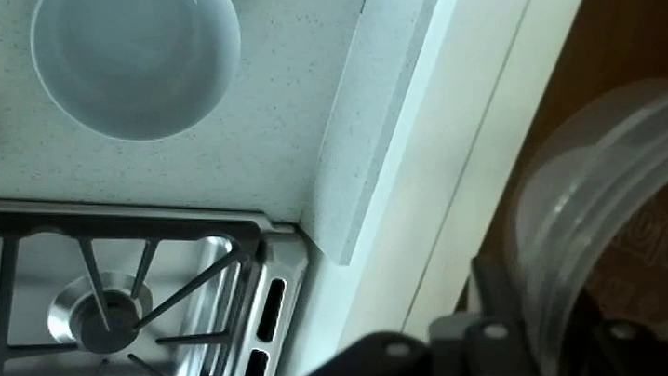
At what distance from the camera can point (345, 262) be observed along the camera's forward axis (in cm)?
81.3

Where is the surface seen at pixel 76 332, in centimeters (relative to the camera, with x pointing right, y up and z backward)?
(-28.4, -16.2, -77.8)

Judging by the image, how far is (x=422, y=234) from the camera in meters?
0.23

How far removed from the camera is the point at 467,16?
8.69 inches

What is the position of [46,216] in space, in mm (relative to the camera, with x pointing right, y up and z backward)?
(-280, -29, -697)

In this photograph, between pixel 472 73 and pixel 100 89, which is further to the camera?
pixel 100 89

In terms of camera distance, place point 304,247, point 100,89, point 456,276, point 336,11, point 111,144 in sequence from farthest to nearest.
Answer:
point 304,247, point 336,11, point 111,144, point 100,89, point 456,276

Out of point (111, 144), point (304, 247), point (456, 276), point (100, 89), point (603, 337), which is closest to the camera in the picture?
point (603, 337)

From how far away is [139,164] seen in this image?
748 millimetres

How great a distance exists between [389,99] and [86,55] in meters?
0.30

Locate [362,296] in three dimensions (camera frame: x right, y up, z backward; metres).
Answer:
(0.011, -0.041, -0.256)

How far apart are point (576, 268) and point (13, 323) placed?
28.77 inches

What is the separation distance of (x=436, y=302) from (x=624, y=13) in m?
0.10

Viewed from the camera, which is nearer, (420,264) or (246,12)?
(420,264)

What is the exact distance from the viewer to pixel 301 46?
782 mm

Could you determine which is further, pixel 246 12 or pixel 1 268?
pixel 246 12

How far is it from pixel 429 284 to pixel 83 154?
570mm

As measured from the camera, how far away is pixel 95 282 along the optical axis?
2.402ft

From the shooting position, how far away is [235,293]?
2.783 feet

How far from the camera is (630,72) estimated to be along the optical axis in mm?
202

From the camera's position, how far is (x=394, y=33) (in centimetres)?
75.1

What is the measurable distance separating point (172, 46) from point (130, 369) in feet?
1.31

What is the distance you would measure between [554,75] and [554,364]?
88 millimetres
